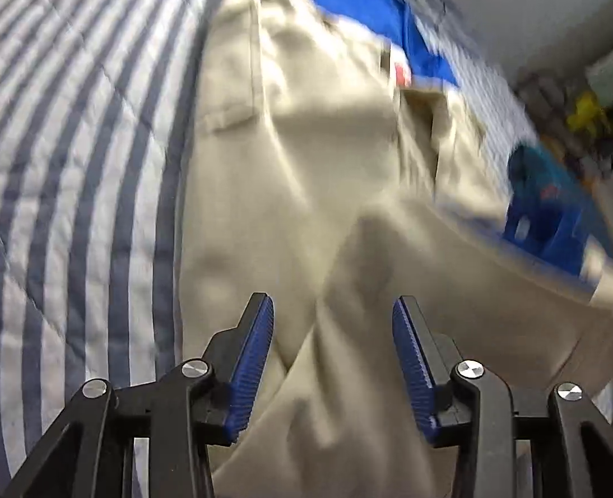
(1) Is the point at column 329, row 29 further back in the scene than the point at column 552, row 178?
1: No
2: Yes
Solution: 1
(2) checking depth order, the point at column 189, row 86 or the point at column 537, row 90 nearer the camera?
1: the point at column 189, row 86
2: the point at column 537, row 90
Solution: 1
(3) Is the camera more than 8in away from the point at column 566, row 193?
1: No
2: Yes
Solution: 2
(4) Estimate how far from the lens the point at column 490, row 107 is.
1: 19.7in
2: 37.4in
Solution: 1
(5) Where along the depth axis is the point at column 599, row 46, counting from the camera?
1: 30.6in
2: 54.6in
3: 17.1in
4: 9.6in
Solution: 2
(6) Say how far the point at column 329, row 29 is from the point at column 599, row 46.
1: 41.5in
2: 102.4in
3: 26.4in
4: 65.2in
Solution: 2
